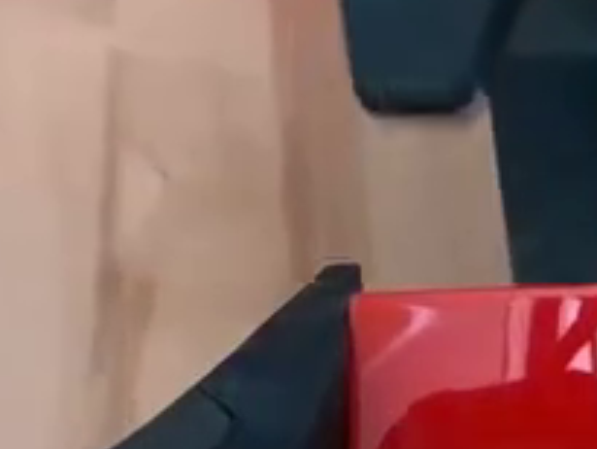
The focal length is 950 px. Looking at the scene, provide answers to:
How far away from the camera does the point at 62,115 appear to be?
0.253 meters

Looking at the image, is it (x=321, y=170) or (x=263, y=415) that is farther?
(x=321, y=170)

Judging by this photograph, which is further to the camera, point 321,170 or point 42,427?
point 321,170

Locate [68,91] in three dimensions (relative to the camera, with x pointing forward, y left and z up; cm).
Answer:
(25.9, 6.0, 3.6)

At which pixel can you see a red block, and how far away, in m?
[531, 418], 0.083 m

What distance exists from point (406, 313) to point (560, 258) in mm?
63

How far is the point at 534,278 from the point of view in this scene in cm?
14.2

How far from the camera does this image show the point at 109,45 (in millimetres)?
273

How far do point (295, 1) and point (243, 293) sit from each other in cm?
11.7

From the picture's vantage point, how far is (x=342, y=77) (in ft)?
0.974

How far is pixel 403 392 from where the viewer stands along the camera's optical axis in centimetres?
8.5

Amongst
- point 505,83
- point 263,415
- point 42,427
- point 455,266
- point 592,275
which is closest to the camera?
point 263,415

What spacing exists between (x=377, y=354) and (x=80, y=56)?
0.201m

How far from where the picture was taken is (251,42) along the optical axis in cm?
29.3

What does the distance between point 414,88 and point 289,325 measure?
26 mm

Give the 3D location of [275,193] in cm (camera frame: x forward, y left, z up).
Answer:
(26.1, 0.5, 0.9)

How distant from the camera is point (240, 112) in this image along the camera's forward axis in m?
0.274

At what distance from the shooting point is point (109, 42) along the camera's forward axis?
0.274 meters
